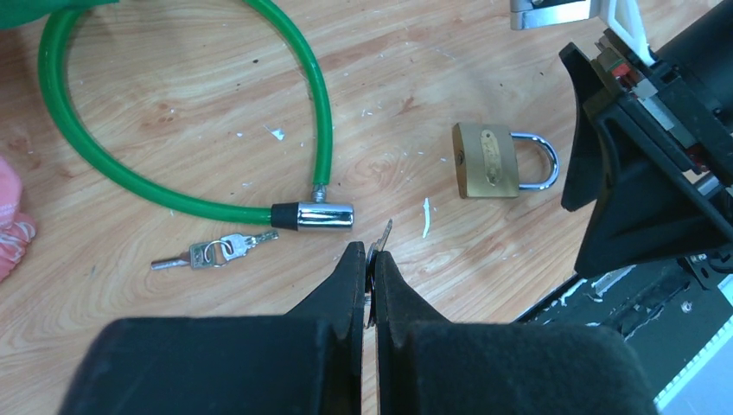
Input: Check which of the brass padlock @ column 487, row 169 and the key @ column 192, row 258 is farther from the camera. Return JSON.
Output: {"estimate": "brass padlock"}
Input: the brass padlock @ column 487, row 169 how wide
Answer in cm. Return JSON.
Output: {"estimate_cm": 6.5}
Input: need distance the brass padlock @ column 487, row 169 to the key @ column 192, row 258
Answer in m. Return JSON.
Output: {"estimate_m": 0.241}
